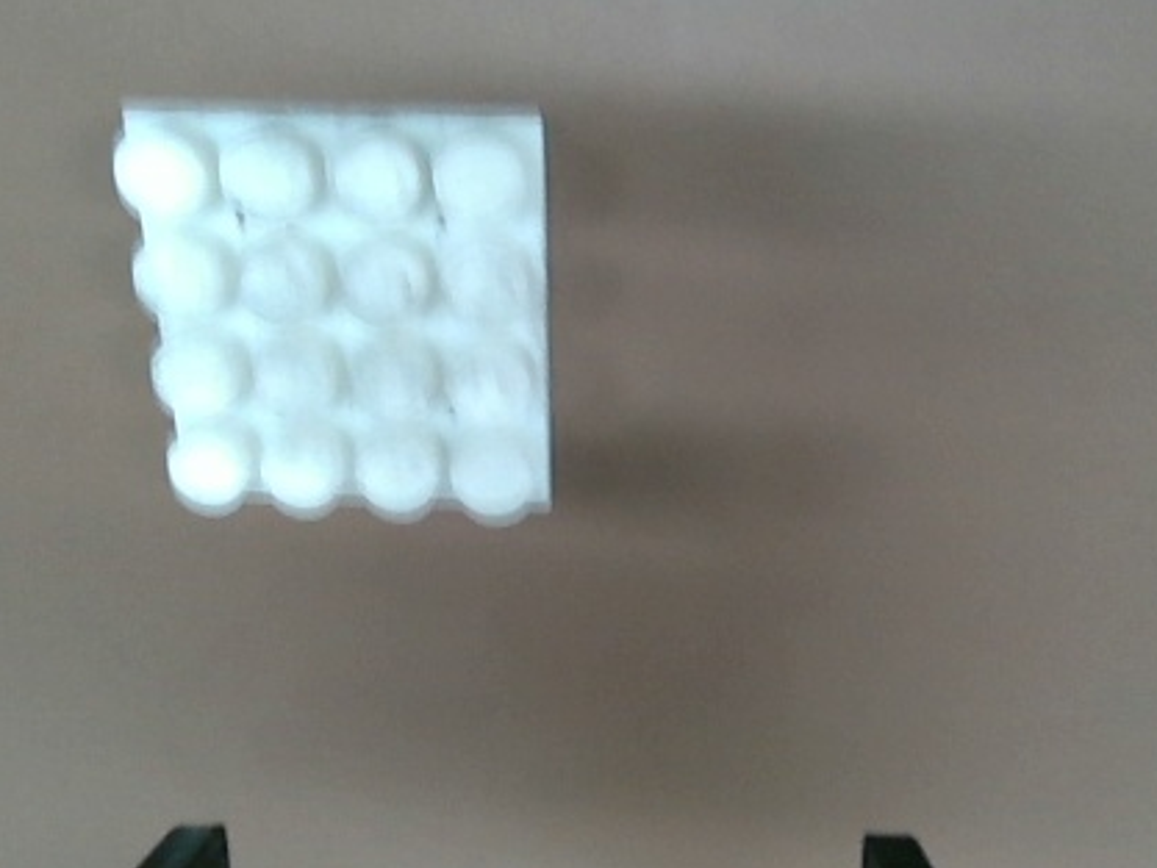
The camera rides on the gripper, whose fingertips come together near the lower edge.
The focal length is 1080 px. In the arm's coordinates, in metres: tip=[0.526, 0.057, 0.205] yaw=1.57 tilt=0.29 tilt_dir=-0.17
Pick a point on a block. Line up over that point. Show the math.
Block: at (337, 267)
Spot straight below the gripper: (617, 393)
Offset right in the image ≈ -0.085 m
Offset up in the image ≈ 0.047 m
Image right, in the arm's axes = (cos(yaw), sin(yaw)) = (cos(1.57), sin(1.57)) = (0.001, 1.000)
Image up, in the arm's axes = (-sin(yaw), cos(yaw)) = (-1.000, 0.001)
Move = offset right × image right + offset up × image up = -0.085 × (0.001, 1.000) + 0.047 × (-1.000, 0.001) = (-0.047, -0.085) m
Goal = tip + move = (0.526, 0.057) + (-0.047, -0.085) = (0.479, -0.028) m
Distance to move = √((-0.047)² + (-0.085)²) = 0.097 m
Lined up already (within 0.02 m)? 0.097 ≥ 0.02, so no
